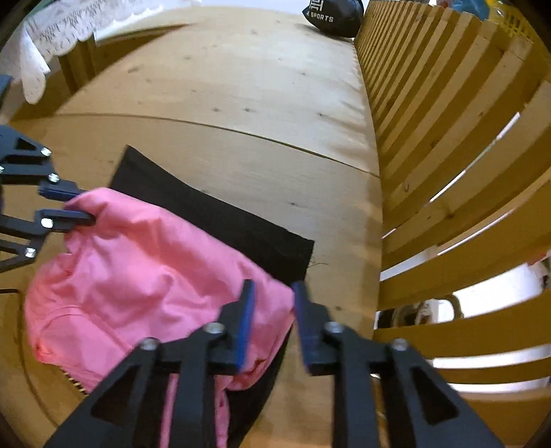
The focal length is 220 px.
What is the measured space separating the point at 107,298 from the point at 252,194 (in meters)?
0.177

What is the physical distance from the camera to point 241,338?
7.2 cm

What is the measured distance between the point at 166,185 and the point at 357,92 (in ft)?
1.473

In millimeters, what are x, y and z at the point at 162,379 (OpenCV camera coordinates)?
(-40, 55, 56)

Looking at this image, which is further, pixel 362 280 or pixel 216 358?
pixel 362 280

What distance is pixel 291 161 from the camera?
26.9 centimetres

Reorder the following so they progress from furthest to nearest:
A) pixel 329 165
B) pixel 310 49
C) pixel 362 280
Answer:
pixel 310 49, pixel 329 165, pixel 362 280

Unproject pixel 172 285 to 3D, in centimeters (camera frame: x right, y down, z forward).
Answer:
(-7.7, 4.6, 14.8)

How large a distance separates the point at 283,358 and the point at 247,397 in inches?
1.98

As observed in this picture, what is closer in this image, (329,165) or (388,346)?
(388,346)

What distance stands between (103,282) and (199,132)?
0.719 ft

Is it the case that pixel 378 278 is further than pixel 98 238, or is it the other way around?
pixel 378 278

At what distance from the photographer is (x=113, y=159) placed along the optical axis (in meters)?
0.222

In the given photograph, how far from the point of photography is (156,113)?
271 mm

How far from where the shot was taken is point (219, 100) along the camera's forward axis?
30.5 cm

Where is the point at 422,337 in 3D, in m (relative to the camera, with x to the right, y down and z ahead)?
(0.139, 0.106, 0.151)

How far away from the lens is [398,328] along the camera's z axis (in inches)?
7.29

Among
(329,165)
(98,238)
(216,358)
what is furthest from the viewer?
(329,165)

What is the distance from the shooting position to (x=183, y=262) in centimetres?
15.5

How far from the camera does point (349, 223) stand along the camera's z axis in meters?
0.246

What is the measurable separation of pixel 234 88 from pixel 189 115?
0.350 ft

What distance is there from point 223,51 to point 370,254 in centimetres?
54.7

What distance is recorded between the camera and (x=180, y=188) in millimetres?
220
